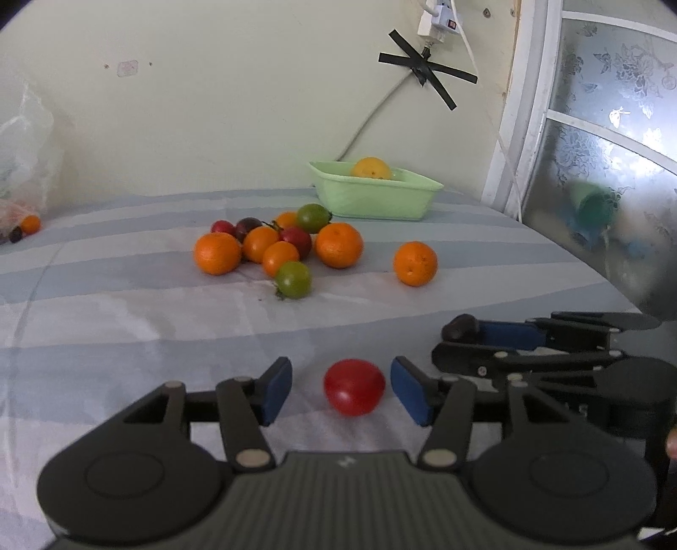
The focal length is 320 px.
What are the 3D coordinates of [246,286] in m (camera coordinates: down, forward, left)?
(-0.002, 0.235, 0.077)

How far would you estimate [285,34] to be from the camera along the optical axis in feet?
1.205

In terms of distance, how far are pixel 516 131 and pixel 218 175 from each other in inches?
24.91

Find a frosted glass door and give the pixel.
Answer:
(601, 148)

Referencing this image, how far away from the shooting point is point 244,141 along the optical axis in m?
0.449

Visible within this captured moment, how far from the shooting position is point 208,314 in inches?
7.97

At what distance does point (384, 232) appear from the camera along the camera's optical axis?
36.4 centimetres

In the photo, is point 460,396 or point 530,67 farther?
point 530,67

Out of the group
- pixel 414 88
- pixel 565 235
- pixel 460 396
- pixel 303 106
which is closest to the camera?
pixel 460 396

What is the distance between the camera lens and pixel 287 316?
0.699ft

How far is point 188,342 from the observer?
0.178 m

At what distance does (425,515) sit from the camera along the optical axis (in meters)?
0.042

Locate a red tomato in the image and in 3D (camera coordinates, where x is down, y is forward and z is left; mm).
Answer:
(354, 386), at (45, 141, -4)

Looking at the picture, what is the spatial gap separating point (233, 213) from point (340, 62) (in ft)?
1.039

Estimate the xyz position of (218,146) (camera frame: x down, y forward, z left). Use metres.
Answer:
(-0.227, 0.437, 0.203)

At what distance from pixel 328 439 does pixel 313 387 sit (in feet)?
0.109

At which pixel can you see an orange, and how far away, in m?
(371, 168), 0.458 m

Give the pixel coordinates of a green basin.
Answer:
(374, 195)

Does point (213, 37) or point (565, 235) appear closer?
point (213, 37)

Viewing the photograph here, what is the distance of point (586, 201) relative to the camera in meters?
0.499

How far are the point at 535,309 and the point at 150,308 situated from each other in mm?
332
